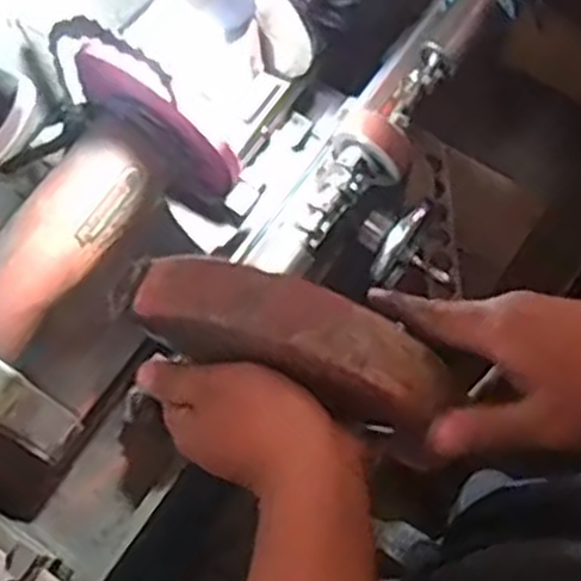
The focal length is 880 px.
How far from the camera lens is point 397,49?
1.036 m

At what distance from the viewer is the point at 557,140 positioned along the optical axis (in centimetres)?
180.0

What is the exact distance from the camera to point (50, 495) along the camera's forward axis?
3.363 feet

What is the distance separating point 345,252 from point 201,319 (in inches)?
24.47

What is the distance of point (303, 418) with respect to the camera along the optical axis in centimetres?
45.1

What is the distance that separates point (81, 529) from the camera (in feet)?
3.359

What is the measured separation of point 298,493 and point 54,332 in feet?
2.017

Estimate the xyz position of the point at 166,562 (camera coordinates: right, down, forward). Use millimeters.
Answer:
(-205, 453, 1432)

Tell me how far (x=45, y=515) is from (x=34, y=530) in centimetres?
2.2

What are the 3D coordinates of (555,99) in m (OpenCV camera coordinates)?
(0.516, -0.367, 1.729)

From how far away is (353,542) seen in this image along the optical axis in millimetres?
419

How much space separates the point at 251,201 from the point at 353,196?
0.200 meters

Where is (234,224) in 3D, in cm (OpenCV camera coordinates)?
(-7.0, -8.0, 111.3)

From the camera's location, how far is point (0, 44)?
3.562ft

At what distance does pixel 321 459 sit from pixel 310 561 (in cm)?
5.2

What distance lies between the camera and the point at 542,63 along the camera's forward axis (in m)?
1.602

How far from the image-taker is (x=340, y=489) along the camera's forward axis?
0.432 metres
